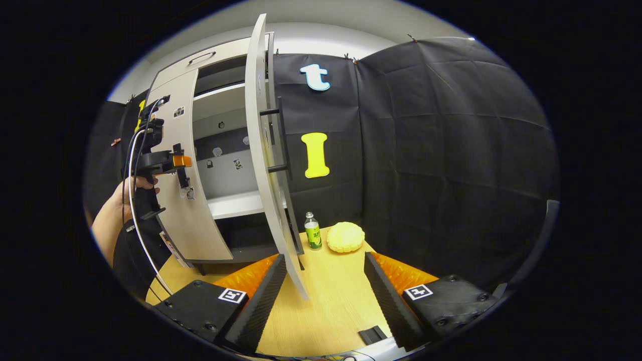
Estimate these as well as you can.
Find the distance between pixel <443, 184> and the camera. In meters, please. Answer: 0.612 m
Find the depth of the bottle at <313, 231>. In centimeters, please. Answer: 55.6 cm
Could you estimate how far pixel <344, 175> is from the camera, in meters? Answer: 0.946 m
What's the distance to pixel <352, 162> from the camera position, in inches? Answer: 37.3 in
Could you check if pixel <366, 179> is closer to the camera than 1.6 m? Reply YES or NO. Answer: YES
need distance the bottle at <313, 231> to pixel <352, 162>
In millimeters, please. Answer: 564 mm
